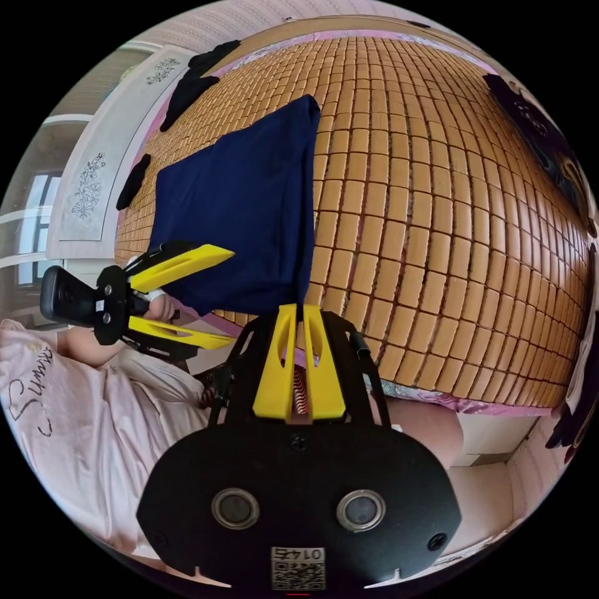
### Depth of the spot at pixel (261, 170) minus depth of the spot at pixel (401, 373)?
3.2 cm

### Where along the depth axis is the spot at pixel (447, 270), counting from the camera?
13.0 cm

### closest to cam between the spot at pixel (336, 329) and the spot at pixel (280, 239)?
The spot at pixel (336, 329)

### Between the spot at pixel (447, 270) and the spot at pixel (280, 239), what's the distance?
17.5 cm

